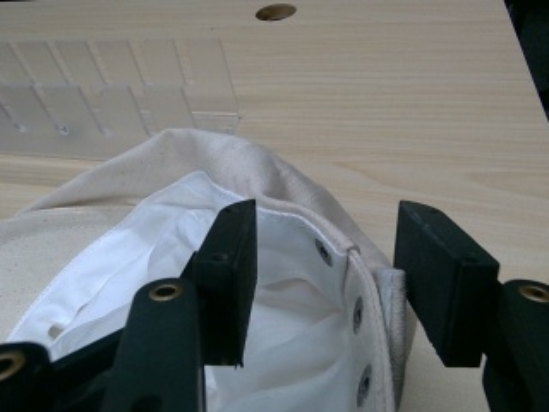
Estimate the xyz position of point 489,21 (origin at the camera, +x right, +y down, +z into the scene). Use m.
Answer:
(0.211, -0.181, 0.352)

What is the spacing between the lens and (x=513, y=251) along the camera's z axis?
19.2 centimetres

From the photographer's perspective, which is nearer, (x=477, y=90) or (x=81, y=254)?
(x=81, y=254)

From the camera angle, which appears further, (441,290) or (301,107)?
(301,107)

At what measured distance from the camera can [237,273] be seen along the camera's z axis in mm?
73

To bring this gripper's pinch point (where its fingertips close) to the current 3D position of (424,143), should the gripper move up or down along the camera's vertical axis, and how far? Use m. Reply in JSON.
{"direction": "up", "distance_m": 0.050}

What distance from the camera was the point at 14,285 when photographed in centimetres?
21.8

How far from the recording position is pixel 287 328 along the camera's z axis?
16.2 centimetres

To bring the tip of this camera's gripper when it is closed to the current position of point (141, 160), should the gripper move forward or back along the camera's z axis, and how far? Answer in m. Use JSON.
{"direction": "forward", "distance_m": 0.093}

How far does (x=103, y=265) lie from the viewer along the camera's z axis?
0.214m

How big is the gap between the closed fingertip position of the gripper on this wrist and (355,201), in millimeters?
126

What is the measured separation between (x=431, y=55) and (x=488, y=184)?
0.527ft

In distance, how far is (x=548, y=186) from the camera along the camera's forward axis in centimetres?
21.4

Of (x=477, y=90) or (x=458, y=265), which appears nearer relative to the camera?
(x=458, y=265)

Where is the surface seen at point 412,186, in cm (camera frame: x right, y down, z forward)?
(8.8, -1.3, 23.2)

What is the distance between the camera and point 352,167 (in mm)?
252

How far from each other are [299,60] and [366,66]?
6.5 cm

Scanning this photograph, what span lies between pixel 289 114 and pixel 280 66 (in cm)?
7.9

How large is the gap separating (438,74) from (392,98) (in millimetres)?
51

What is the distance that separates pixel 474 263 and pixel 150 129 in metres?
0.236

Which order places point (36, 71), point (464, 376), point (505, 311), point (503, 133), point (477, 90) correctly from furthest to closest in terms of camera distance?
point (36, 71), point (477, 90), point (503, 133), point (464, 376), point (505, 311)

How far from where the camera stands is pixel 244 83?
34.5cm

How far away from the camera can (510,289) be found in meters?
0.066

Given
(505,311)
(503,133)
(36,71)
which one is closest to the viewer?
(505,311)

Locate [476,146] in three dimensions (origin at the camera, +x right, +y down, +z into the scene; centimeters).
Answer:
(13.7, -4.0, 24.5)

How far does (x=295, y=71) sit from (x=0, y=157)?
0.267 metres

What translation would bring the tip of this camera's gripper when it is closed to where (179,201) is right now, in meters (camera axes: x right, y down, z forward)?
(-0.065, -0.009, 0.088)
